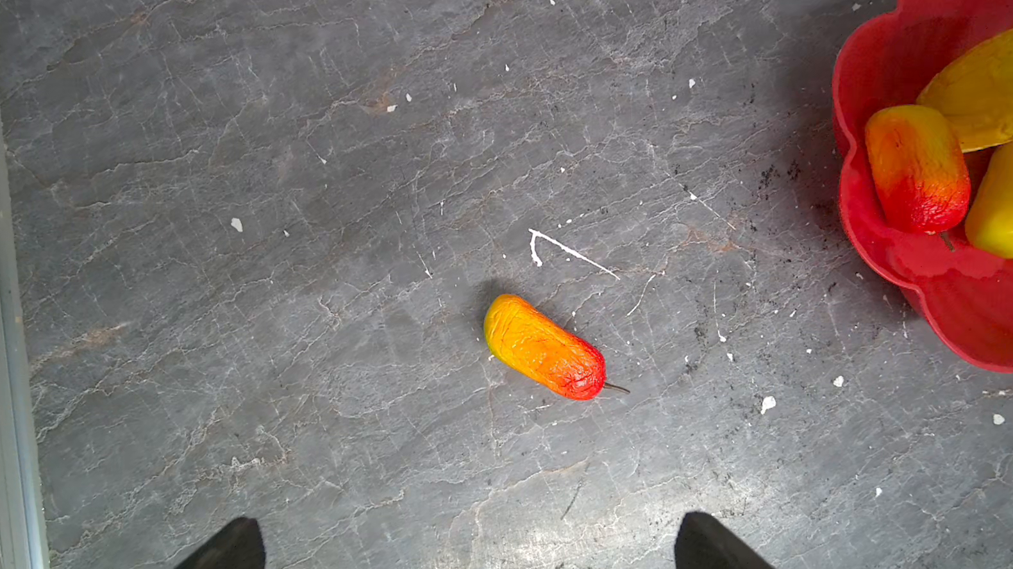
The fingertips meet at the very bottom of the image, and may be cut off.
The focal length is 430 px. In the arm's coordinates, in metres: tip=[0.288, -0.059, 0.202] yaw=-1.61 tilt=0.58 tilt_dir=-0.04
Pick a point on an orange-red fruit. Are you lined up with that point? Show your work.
Orange-red fruit: at (919, 169)
Going straight down, the gripper lands at: (465, 420)
Gap right in the picture ≈ 0.275 m
Gap up in the picture ≈ 0.145 m
Picture right, in the arm's axes = (cos(yaw), sin(yaw)) = (cos(-1.61), sin(-1.61)) = (-0.039, -0.999)
Picture up, in the arm's axes = (-sin(yaw), cos(yaw)) = (0.999, -0.039)
Move = gap right × picture right + gap up × picture up = 0.275 × (-0.039, -0.999) + 0.145 × (0.999, -0.039) = (0.134, -0.280) m
Target = tip + move = (0.288, -0.059) + (0.134, -0.280) = (0.422, -0.339) m
Distance to move = √(0.134² + (-0.280)²) = 0.310 m
Lined up (within 0.02 m)? 0.310 ≥ 0.02, so no
